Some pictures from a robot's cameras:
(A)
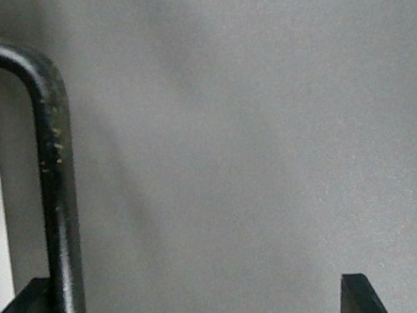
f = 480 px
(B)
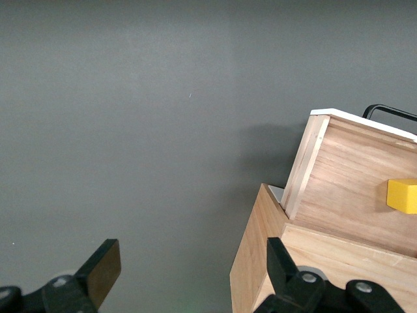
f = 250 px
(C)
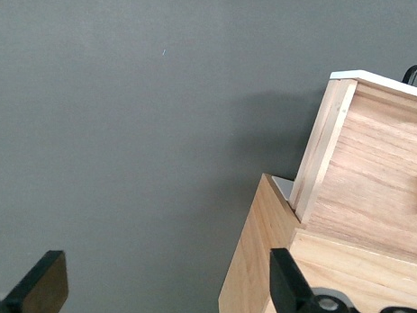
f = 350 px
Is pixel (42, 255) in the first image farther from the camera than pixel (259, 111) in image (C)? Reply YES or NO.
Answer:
NO
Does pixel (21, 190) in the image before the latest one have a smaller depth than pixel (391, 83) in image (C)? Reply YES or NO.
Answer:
NO
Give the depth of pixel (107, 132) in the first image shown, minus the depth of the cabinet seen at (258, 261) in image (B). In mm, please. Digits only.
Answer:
-176
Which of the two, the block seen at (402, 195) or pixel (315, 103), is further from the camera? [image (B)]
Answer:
pixel (315, 103)
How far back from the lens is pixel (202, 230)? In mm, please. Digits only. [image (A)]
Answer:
294
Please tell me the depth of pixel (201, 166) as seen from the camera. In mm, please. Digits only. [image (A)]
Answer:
283
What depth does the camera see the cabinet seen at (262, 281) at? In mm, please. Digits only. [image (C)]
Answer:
450
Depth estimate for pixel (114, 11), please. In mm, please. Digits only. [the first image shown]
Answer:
261
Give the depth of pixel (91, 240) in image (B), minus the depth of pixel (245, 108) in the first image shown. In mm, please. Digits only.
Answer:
362
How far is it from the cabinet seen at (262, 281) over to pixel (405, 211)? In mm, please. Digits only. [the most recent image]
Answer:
215
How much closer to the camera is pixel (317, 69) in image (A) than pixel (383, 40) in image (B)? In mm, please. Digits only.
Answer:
245
